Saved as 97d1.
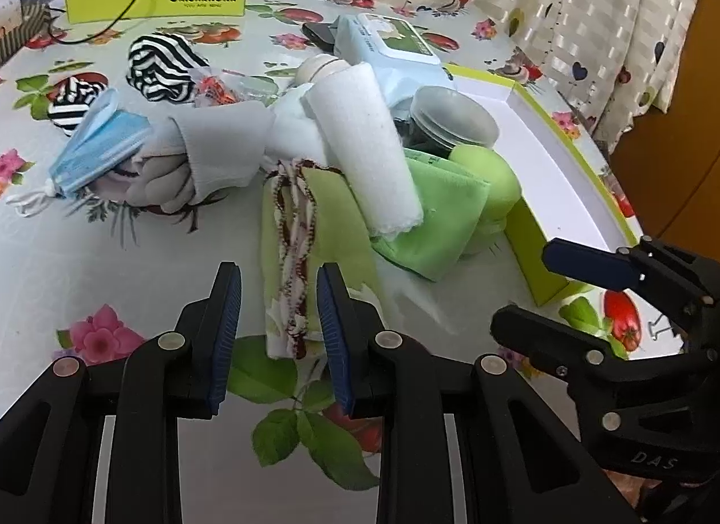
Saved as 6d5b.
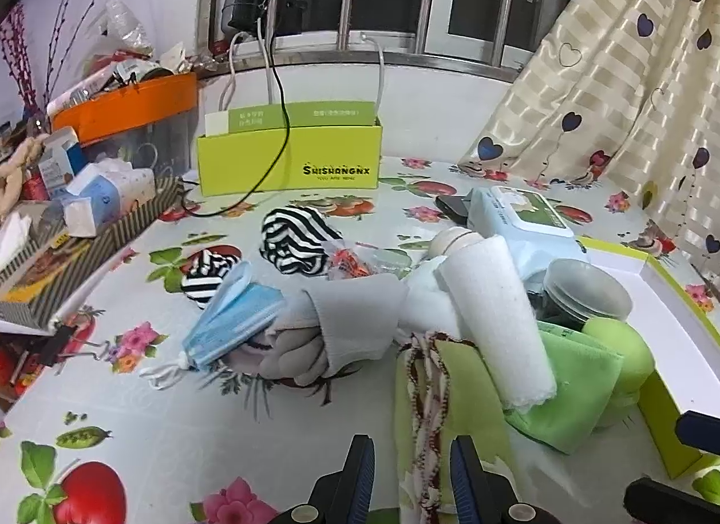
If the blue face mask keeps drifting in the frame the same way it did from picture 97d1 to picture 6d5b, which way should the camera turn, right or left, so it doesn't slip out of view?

Right

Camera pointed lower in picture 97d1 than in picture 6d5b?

Yes

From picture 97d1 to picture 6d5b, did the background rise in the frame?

No

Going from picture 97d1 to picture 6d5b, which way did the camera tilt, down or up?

Up

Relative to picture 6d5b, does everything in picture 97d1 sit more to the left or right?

Left

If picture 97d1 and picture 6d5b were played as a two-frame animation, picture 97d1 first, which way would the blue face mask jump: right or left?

Right

